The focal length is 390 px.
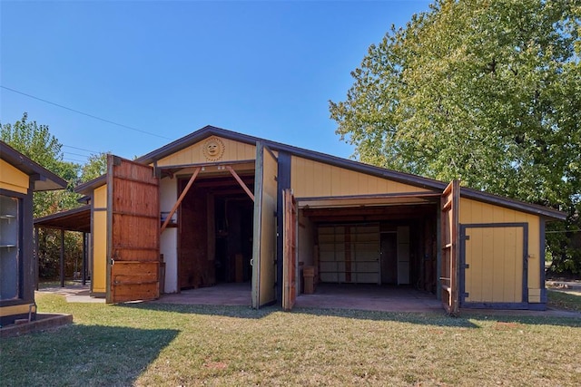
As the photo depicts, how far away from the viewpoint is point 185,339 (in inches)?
191

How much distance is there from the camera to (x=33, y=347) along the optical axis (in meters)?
4.41

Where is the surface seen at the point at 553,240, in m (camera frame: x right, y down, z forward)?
(9.86, 1.77, 14.54)

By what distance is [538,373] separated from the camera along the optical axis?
370cm

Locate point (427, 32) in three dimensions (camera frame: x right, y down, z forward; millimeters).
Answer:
(5844, -6912, 16578)

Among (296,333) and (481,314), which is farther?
(481,314)

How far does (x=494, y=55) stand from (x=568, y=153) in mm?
3942

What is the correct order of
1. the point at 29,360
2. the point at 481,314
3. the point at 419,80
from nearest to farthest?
1. the point at 29,360
2. the point at 481,314
3. the point at 419,80

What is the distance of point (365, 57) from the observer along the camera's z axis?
780 inches

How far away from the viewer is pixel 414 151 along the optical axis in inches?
625

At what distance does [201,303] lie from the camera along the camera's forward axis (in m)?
8.03

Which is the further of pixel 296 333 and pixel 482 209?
pixel 482 209

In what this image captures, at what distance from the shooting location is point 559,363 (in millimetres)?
4016

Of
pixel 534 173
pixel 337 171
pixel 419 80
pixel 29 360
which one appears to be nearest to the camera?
pixel 29 360

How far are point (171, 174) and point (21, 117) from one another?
13.6 m

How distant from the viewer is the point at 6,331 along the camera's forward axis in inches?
192

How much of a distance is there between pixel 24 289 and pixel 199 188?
643cm

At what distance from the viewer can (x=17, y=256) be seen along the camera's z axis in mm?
5359

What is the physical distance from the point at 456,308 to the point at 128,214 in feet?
21.9

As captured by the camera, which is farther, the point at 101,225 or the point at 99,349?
the point at 101,225

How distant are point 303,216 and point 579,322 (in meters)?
6.75

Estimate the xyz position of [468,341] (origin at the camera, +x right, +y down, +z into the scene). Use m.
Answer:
(2.24, 1.86, 4.86)

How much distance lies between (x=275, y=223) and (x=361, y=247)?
600 cm
